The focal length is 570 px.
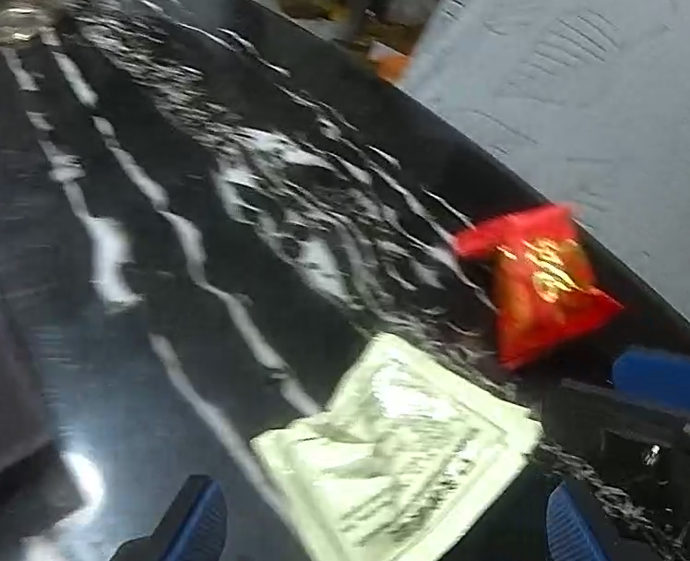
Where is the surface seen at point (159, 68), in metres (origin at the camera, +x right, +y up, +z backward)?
(-0.113, 0.130, -0.314)

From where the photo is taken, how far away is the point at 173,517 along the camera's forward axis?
0.096 metres

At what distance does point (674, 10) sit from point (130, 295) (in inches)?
19.76

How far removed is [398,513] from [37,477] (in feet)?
0.349

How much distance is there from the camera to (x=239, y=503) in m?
0.151

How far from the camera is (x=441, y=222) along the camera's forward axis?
0.256m

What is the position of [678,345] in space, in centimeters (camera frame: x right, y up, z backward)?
(15.8, -2.8, -23.4)

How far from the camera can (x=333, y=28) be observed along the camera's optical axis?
1.859 m

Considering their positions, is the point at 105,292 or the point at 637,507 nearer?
the point at 637,507

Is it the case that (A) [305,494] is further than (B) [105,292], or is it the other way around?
(B) [105,292]

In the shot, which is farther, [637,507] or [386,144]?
[386,144]

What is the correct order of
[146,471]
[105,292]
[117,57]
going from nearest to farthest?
1. [146,471]
2. [105,292]
3. [117,57]

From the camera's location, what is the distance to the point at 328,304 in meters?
0.209

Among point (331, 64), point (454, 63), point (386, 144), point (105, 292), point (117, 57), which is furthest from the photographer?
point (454, 63)

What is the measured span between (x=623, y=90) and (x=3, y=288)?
1.608 feet

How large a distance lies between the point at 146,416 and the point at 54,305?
59 mm

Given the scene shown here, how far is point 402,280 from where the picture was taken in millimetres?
226

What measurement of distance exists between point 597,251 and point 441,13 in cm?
37.8

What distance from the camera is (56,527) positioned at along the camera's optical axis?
134 mm

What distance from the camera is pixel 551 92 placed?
484mm

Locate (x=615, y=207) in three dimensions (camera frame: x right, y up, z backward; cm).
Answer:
(23.9, 7.0, -46.1)

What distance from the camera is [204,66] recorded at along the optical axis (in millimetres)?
323

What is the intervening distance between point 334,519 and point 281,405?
44 millimetres
